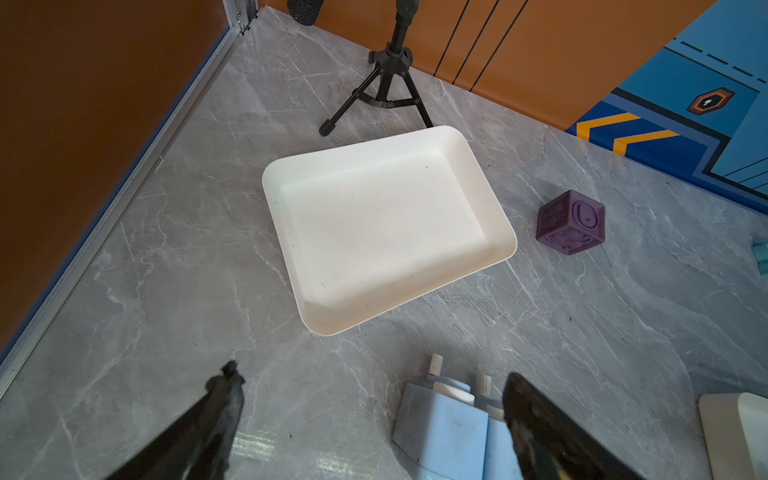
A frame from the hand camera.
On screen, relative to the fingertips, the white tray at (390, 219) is higher.
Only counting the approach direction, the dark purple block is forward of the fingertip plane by 26.1 cm.
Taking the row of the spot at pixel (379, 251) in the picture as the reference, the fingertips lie below it.
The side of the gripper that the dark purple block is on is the right.
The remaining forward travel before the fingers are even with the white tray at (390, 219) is 26.1 cm.
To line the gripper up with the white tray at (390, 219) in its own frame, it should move 1.8 cm to the right and 5.1 cm down.
